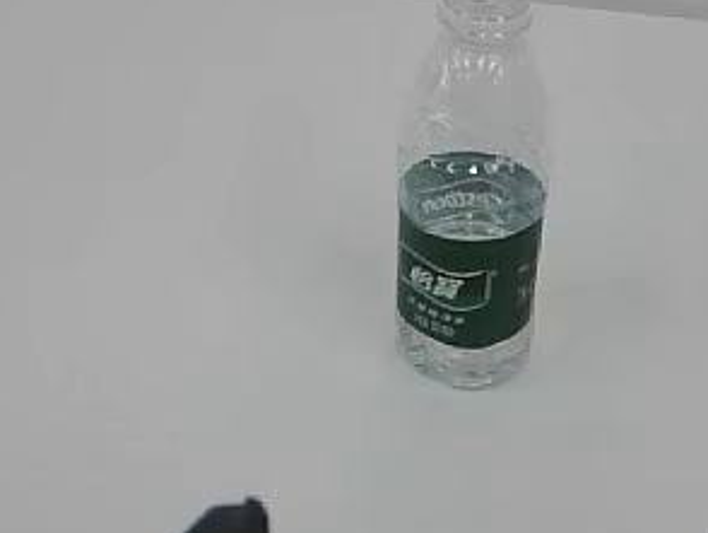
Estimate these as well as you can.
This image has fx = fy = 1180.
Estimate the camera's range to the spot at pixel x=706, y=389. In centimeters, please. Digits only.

49.2

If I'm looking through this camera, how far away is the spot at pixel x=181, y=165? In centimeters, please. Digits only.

60.8

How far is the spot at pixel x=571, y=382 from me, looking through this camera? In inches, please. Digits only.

19.6

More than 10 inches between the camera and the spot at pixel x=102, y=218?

Yes.

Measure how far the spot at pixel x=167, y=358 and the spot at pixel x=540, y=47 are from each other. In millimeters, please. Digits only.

321

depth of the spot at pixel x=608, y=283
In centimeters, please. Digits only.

54.5

